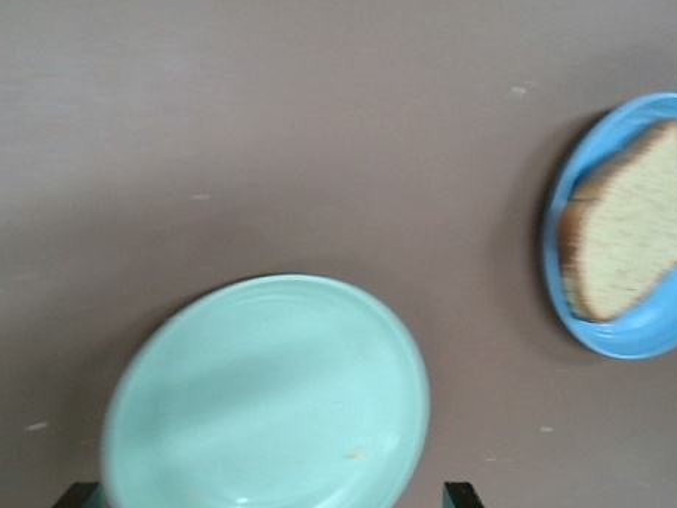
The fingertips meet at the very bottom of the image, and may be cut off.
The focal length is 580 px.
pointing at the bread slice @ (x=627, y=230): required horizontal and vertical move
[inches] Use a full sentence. For a straight-on approach to the bread slice @ (x=627, y=230), shift the end effector 8.8 in to the right and 2.9 in up.
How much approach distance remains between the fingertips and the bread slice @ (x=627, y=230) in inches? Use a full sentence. The approach-axis offset between the TCP and the bread slice @ (x=627, y=230) is 9.1 in.
